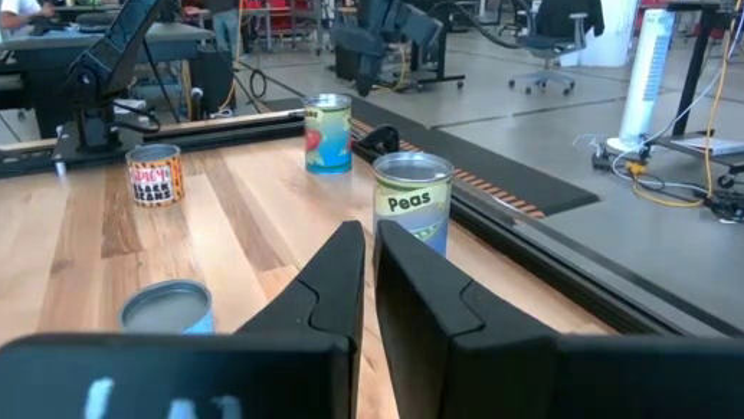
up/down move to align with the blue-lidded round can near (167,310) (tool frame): 0.171m down
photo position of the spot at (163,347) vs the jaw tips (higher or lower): lower
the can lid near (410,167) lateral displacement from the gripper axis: 0.060m to the right
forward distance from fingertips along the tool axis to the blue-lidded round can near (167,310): 0.194m
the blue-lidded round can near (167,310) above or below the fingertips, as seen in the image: below
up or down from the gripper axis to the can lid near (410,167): down
